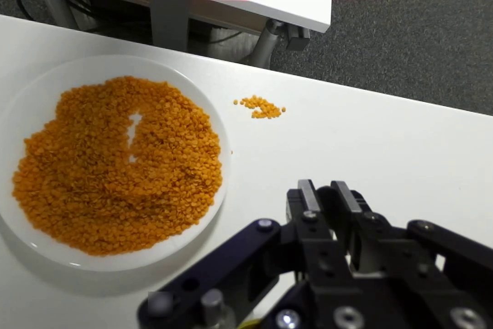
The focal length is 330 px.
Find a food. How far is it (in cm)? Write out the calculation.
Location: (110, 202)
Opposite edges: (62, 242), (181, 94)
Span in pixels = √((181 - 62)² + (242 - 94)²) = 190 px
Actual span ≈ 15.3 cm
Depth = focal length · actual span / span in pixels = 330 · 15.3 / 190 = 26.6 cm
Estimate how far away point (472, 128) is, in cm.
42.2
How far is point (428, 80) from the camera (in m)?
1.416
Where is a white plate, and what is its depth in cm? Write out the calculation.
Location: (29, 113)
Opposite edges: (110, 55), (110, 271)
Span in pixels = 271 - 55 = 216 px
Actual span ≈ 18.4 cm
Depth = focal length · actual span / span in pixels = 330 · 18.4 / 216 = 28.1 cm
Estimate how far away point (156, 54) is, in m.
0.326
